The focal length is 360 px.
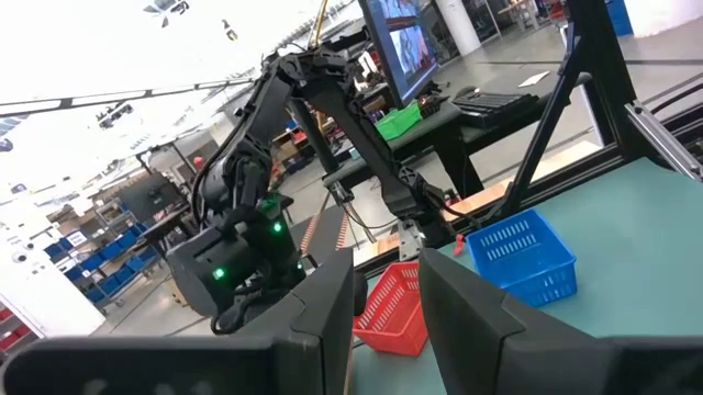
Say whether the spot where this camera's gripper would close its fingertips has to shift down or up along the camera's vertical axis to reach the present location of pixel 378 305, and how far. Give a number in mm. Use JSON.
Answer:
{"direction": "down", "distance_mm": 151}

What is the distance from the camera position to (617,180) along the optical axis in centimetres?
57.0

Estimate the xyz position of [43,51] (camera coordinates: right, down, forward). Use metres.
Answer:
(-2.747, -1.326, 3.107)

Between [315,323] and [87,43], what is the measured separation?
4.39 metres

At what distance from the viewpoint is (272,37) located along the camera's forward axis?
439.9cm

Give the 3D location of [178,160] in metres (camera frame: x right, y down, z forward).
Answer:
(-2.320, -0.533, 4.659)

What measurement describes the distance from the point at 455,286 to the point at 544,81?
1.13m

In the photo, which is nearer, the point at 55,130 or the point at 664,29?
the point at 664,29

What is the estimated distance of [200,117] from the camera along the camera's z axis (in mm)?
4652

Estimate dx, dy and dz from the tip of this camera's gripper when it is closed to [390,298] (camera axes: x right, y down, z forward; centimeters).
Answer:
(5.0, 14.5, 48.5)

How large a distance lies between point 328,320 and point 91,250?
5403 mm

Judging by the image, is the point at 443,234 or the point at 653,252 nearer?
the point at 653,252

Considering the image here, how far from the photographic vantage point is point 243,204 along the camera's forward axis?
0.36m

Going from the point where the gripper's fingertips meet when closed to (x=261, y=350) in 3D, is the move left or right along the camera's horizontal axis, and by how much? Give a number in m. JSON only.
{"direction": "left", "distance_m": 0.019}

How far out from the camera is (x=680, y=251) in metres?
0.41

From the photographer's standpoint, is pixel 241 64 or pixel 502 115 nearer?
pixel 502 115

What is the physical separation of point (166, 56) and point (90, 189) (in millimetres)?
1872

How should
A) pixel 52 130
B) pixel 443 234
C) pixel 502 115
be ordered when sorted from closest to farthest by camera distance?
pixel 443 234 < pixel 502 115 < pixel 52 130

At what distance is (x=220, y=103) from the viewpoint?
4.70m

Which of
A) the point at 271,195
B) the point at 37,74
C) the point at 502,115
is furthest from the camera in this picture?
the point at 37,74

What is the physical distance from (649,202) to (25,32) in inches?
169.89

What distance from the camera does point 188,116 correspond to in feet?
15.07

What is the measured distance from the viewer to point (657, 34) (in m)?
3.25

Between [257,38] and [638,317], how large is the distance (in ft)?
15.67

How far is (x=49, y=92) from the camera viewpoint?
125.88 inches

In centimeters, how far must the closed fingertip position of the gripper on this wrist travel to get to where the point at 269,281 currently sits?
31.3

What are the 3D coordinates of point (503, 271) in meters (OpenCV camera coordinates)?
(0.226, 0.107, 0.537)
